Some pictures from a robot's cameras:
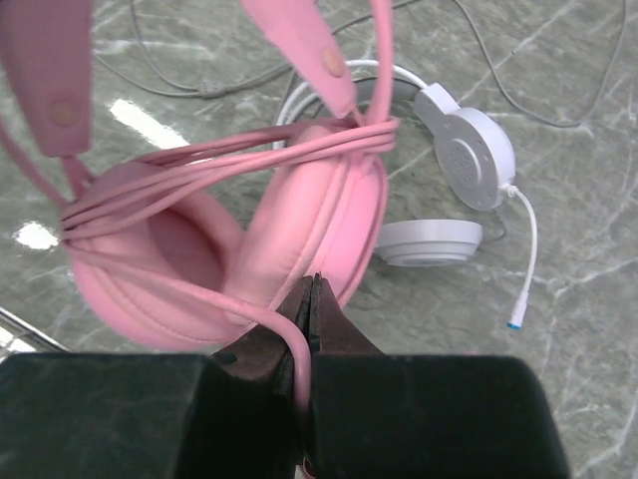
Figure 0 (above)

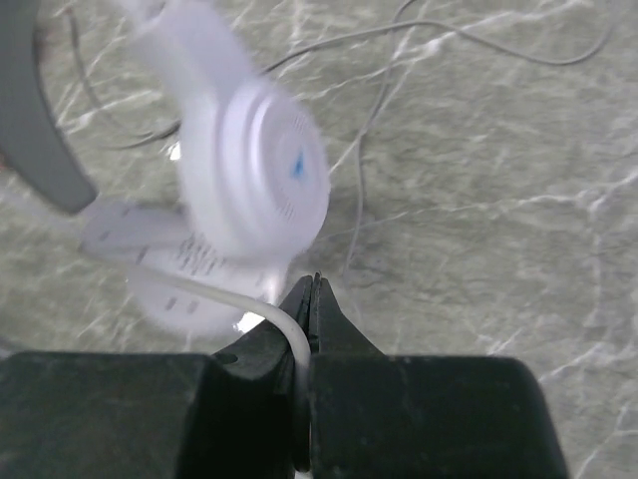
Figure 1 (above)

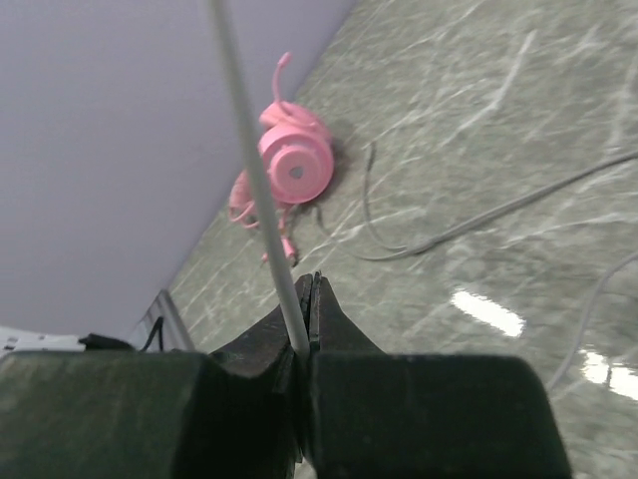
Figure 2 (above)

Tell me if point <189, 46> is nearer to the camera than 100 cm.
yes
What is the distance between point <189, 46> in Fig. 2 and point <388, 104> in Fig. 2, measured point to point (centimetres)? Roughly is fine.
38 cm
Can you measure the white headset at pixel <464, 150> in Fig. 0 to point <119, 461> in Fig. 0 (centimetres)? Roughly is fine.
38 cm
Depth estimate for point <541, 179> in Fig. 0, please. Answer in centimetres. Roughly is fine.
45 cm
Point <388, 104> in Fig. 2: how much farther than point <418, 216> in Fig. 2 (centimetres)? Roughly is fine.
13 cm
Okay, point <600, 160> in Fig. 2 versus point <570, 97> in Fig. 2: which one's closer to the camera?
point <600, 160> in Fig. 2
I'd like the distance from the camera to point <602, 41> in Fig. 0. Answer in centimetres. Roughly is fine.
48 cm
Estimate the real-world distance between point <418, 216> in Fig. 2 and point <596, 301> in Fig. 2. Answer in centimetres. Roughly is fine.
18 cm
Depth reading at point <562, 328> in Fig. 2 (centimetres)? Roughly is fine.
26 cm
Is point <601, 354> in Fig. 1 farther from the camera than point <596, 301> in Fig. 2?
yes
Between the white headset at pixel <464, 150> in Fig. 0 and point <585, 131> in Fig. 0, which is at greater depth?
point <585, 131> in Fig. 0
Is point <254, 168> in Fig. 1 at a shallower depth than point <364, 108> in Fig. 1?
yes
